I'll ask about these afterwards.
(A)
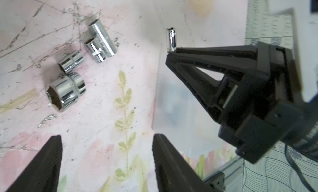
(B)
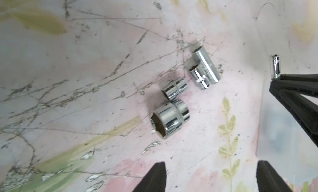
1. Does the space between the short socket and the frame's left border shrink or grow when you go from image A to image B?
Grow
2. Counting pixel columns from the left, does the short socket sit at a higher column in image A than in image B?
No
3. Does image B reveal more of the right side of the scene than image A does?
No
